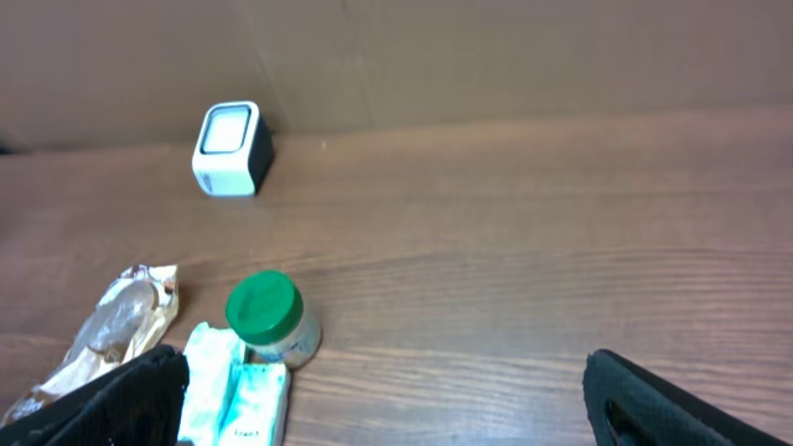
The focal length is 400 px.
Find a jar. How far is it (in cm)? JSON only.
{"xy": [274, 322], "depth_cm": 34.5}
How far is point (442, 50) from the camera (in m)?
0.551
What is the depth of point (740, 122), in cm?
52.5
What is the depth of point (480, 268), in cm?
44.5
